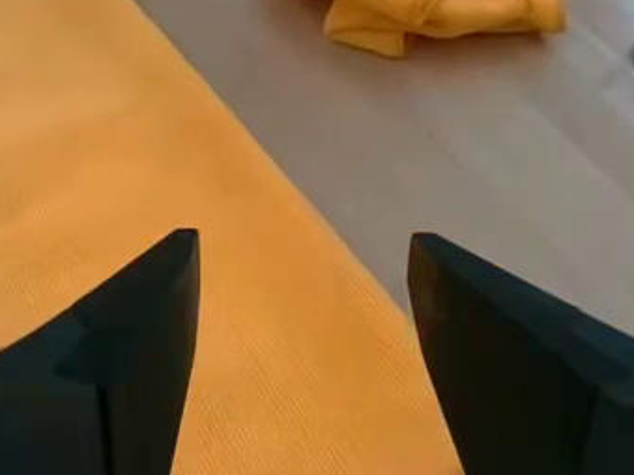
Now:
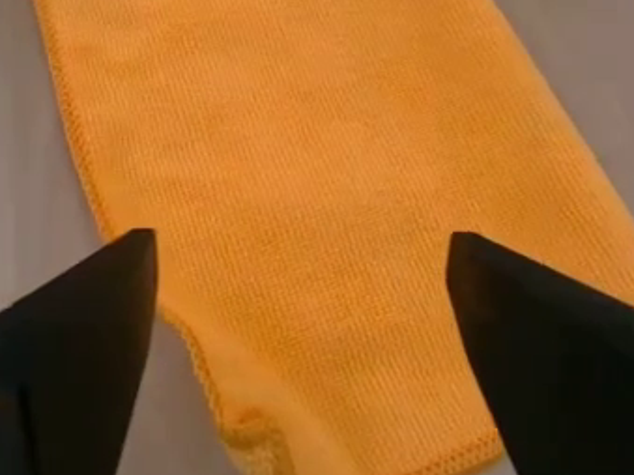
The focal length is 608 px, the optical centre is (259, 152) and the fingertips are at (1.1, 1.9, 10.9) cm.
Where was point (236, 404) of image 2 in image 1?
out of view
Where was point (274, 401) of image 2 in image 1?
out of view
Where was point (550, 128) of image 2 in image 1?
[352, 277]
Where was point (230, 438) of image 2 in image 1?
out of view
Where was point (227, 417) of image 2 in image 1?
out of view
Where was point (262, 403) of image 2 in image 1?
out of view
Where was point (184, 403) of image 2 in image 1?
out of view
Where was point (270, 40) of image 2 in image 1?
[119, 249]
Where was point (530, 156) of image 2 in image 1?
[340, 303]
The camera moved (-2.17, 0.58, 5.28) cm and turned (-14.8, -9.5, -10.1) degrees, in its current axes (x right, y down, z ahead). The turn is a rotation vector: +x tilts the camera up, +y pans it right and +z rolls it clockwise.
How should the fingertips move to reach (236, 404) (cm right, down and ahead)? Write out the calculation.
Same point in image 1: out of view, so can't triangulate
Depth ≈ 17.4 cm
Right of the camera = (x - centre x) · depth / focal length = (236 - 259) · 17.4 / 608 = -0.7 cm
Down from the camera = (y - centre y) · depth / focal length = (404 - 152) · 17.4 / 608 = 7.2 cm
From the fingertips = (right, down, depth) - fingertips = (-0.7, 7.2, 17.4) - (1.1, 1.9, 10.9) = (-1.8, 5.3, 6.5) cm
Between the fingers? no
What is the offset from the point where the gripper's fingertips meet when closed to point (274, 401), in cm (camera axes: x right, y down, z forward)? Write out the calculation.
Same point in image 1: out of view, so can't triangulate
Depth ≈ 17.6 cm
Right of the camera = (x - centre x) · depth / focal length = (274 - 259) · 17.6 / 608 = 0.4 cm
Down from the camera = (y - centre y) · depth / focal length = (401 - 152) · 17.6 / 608 = 7.2 cm
From the fingertips = (right, down, depth) - fingertips = (0.4, 7.2, 17.6) - (1.1, 1.9, 10.9) = (-0.7, 5.3, 6.7) cm
Between the fingers? no
